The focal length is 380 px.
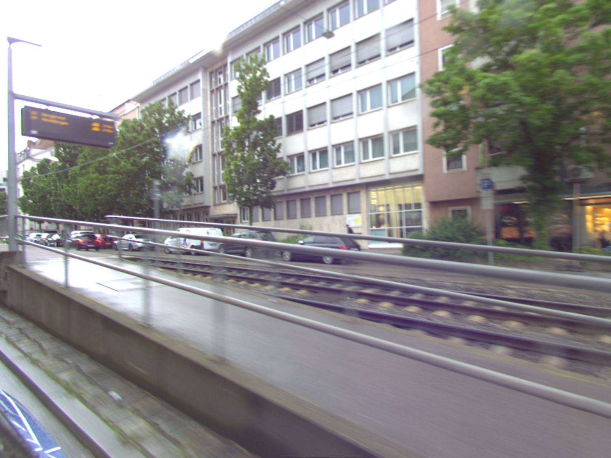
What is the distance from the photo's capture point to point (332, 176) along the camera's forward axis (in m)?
26.0

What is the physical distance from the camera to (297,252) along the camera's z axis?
19.4 metres

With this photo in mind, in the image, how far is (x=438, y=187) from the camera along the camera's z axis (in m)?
20.8

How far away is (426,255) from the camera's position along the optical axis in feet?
56.2

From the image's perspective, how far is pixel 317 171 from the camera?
1071 inches

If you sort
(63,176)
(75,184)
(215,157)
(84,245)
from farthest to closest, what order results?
(63,176), (75,184), (215,157), (84,245)

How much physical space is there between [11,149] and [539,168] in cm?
1600

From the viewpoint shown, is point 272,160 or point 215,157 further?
point 215,157

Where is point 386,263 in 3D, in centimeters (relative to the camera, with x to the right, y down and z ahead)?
(400, 164, 1851)

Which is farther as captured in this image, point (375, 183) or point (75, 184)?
point (75, 184)

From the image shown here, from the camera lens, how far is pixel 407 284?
35.0 ft

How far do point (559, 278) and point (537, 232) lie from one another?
2215 mm

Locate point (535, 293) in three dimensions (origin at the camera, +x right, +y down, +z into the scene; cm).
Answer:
(537, 146, 864)

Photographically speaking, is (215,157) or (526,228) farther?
(215,157)

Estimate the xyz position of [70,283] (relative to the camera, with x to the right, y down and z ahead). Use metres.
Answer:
(-3.34, 0.75, 5.59)

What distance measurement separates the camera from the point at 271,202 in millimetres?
27060

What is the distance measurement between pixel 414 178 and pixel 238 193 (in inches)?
499

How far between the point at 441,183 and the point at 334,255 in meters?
7.72

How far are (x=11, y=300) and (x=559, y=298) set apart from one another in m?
10.7

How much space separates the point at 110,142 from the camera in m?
8.56

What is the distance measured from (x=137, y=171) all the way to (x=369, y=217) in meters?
20.4

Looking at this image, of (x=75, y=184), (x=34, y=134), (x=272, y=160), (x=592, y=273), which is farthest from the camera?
(x=75, y=184)

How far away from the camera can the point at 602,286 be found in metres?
10.8
